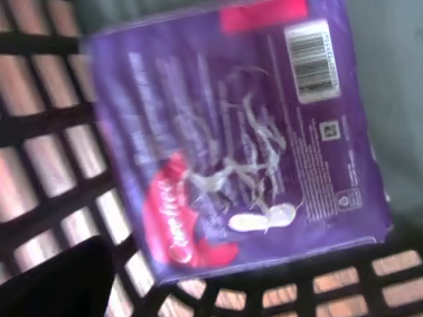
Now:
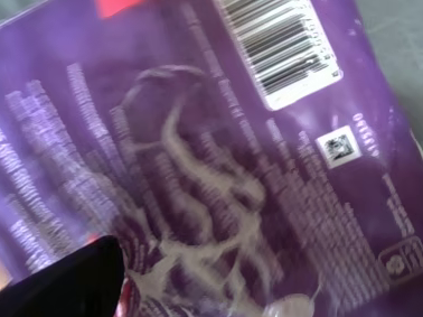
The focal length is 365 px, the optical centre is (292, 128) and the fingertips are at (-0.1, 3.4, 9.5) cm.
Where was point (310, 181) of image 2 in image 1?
[310, 144]
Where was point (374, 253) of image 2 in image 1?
[334, 192]
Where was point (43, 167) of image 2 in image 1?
[165, 104]
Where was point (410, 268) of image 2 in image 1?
[351, 204]
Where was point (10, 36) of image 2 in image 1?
[165, 28]
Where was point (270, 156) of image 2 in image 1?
[293, 126]
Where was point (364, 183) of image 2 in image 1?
[338, 152]
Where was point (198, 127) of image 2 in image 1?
[261, 102]
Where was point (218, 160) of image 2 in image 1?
[267, 122]
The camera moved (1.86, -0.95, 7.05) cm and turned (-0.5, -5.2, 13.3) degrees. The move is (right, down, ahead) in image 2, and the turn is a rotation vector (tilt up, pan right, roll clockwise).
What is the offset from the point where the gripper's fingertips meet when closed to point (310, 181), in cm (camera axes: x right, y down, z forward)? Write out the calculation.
Same point in image 1: (310, 144)
Lens distortion: small
Without the rotation = (310, 144) rotated by (0.5, 5.2, -13.3) degrees = (346, 133)
Disparity in y = 133 − 181 = -48 px
Pixels from centre = 133 − 128 = 5 px
Depth = (focal length × move down − pixels from centre × move ahead) / disparity = (365 × (-0.95) − 5 × 7.05) / (-48) = (-346.75 − 35.25) / (-48) = -382 / (-48) = 8.0 cm
Right of the camera = (x − centre x) × depth / focal length = (310 − 292) × 8.0 / 365 = 0.4 cm
Down from the camera = (y − centre y) × depth / focal length = (181 − 128) × 8.0 / 365 = 1.2 cm
From the fingertips = (right, down, depth) − fingertips = (0.4, 1.2, 8.0) − (-0.1, 3.4, 9.5) = (0.5, -2.2, -1.5) cm
Would the fingertips close on that exact spot? no
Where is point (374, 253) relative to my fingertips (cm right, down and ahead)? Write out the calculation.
Same point in image 1: (334, 192)
Lens distortion: small
Without the rotation = (334, 192) rotated by (0.5, 5.2, -13.3) degrees = (381, 174)
Disparity in y = 174 − 253 = -79 px
Pixels from centre = 174 − 128 = 46 px
Depth = (focal length × move down − pixels from centre × move ahead) / disparity = (365 × (-0.95) − 46 × 7.05) / (-79) = (-346.75 − 324.3) / (-79) = -671.05 / (-79) = 8.5 cm
Right of the camera = (x − centre x) × depth / focal length = (374 − 292) × 8.5 / 365 = 1.9 cm
Down from the camera = (y − centre y) × depth / focal length = (253 − 128) × 8.5 / 365 = 2.9 cm
From the fingertips = (right, down, depth) − fingertips = (1.9, 2.9, 8.5) − (-0.1, 3.4, 9.5) = (2.0, -0.5, -1.0) cm
Would the fingertips close on that exact spot? yes
